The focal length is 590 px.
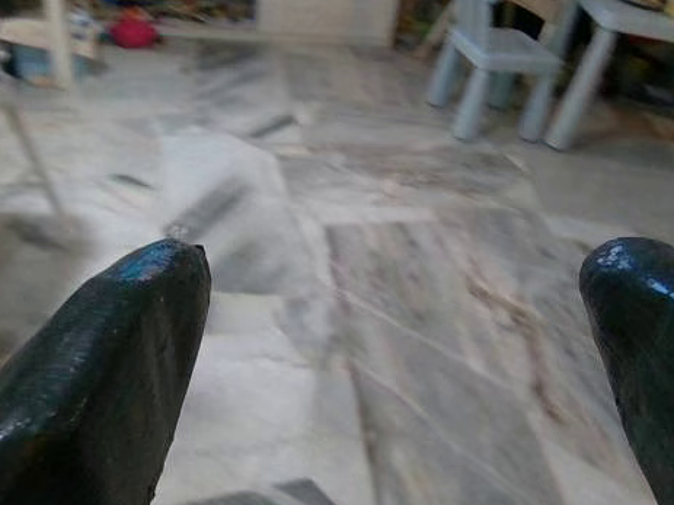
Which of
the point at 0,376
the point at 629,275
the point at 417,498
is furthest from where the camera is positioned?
the point at 417,498

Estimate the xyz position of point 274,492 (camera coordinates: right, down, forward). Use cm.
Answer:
(-9.6, 37.3, 93.6)

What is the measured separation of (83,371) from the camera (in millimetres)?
63

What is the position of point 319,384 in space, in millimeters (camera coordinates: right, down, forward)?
(-30, 242, 1095)

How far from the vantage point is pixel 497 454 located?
1032 millimetres

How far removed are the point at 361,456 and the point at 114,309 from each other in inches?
38.85

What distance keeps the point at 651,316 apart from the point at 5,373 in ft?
0.265

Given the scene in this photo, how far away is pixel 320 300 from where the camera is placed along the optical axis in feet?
4.136

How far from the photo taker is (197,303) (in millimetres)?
96

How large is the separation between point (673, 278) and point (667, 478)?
27 millimetres

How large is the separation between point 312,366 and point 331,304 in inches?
6.65

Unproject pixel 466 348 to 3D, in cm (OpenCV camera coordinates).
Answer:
(26.7, 19.6, 121.0)

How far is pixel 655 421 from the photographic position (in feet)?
0.266

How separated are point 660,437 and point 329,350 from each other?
1094mm

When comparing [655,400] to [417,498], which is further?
[417,498]

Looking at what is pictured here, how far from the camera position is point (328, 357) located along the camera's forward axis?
3.766ft

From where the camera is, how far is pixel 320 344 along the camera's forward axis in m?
1.170

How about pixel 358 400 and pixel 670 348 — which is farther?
pixel 358 400

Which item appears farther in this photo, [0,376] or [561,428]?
[561,428]

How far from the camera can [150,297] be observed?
0.256 feet

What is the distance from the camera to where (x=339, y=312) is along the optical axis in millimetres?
1242

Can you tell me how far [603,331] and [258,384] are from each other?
3.364 feet

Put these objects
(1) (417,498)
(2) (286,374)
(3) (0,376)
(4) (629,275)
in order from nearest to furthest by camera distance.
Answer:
(3) (0,376)
(4) (629,275)
(1) (417,498)
(2) (286,374)
